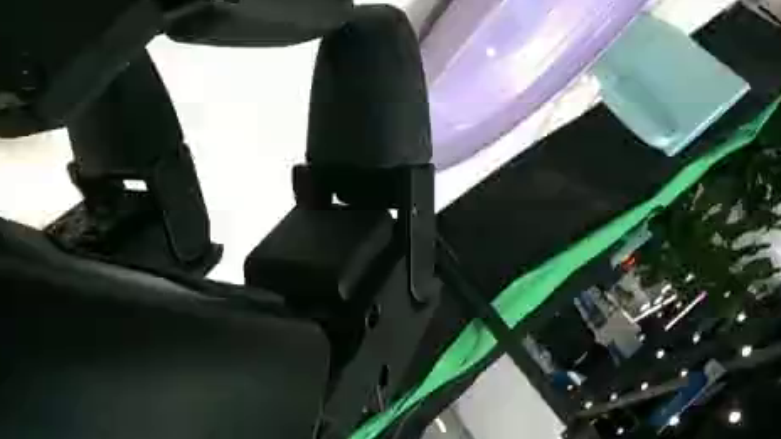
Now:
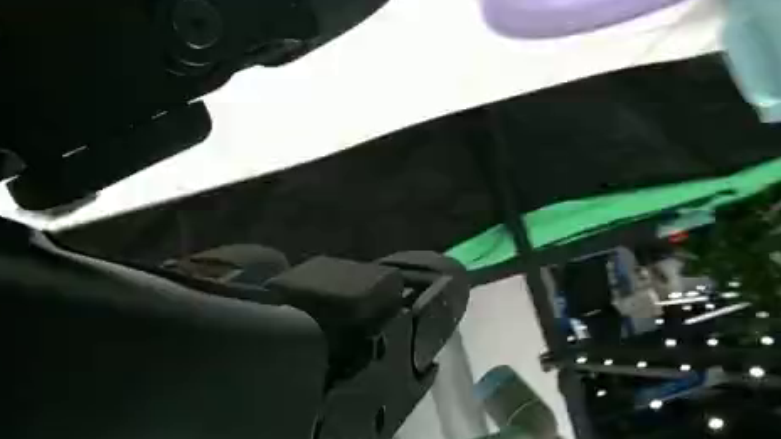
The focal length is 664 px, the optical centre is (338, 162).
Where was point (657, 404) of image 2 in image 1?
[675, 420]
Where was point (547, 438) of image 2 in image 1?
out of view
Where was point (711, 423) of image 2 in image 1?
[730, 418]
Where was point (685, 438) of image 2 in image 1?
out of view
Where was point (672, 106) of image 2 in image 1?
[578, 154]
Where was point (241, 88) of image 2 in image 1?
hidden
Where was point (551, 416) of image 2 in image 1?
out of view
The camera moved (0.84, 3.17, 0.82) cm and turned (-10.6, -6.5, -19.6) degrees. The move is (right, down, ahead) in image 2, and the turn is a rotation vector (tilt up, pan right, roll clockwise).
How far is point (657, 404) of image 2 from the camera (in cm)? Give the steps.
In image 1: (675, 420)
Lens distortion: small
Without the rotation = (675, 420) rotated by (10.6, 6.5, 19.6) degrees = (660, 406)
Shift in x = 660 - 657 = 3 px, too small to triangulate
Depth by eye: about 510.7 cm
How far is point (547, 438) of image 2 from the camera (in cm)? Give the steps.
In image 1: out of view, so can't triangulate
Depth by eye: about 135.2 cm
